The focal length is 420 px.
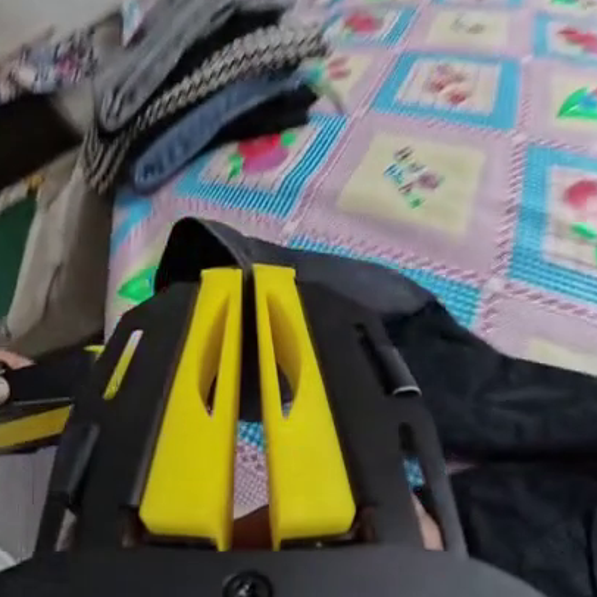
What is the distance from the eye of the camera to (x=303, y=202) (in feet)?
1.847

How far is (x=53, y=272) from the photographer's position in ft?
4.618

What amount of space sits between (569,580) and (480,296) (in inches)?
10.68

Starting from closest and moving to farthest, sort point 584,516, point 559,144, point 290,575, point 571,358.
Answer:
point 290,575 → point 584,516 → point 571,358 → point 559,144

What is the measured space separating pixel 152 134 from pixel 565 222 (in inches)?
23.83

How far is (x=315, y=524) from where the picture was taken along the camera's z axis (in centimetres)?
6.3

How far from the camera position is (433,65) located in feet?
2.273

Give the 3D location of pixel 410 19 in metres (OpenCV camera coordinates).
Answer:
(0.279, -0.649, 0.842)

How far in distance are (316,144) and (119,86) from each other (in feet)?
1.063

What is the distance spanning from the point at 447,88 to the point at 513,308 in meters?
0.436

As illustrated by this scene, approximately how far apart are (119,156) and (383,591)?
693 mm

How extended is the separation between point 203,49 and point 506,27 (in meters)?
0.640

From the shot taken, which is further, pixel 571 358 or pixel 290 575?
pixel 571 358

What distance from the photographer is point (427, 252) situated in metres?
0.457

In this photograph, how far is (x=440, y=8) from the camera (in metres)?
0.850

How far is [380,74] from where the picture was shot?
719 millimetres

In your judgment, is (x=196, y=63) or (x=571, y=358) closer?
(x=571, y=358)

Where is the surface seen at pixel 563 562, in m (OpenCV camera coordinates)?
(0.195, 0.188, 0.234)

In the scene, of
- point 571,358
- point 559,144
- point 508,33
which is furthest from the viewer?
point 508,33

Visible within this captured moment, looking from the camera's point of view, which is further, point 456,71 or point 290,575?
point 456,71

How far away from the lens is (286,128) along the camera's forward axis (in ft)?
2.234

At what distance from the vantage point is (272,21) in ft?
1.870

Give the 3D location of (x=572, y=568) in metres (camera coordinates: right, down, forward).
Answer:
(0.201, 0.192, 0.229)
